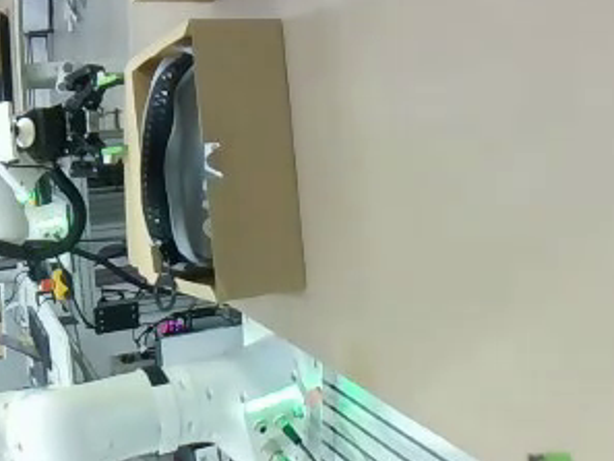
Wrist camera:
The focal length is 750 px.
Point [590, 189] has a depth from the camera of 0.37 meters.
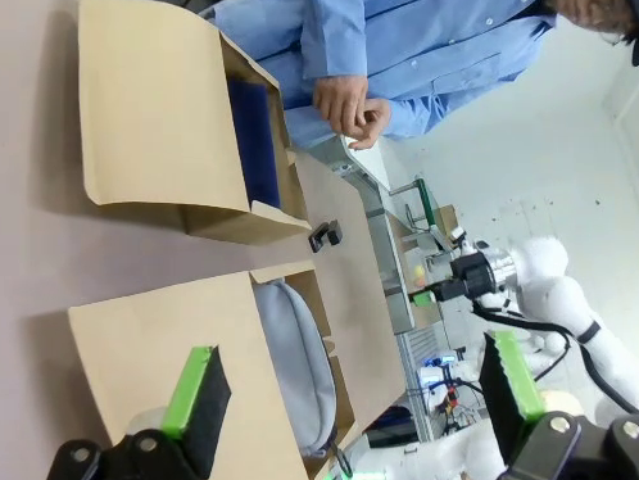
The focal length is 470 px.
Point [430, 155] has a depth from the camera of 3.76 meters.
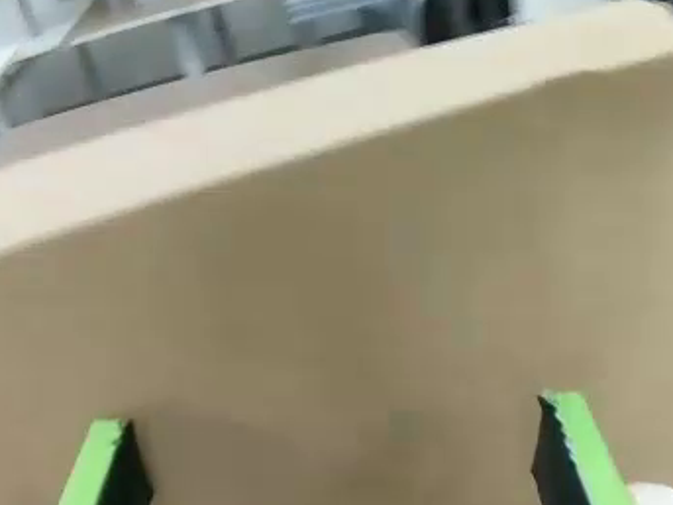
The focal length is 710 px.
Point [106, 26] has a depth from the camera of 1.58 meters.
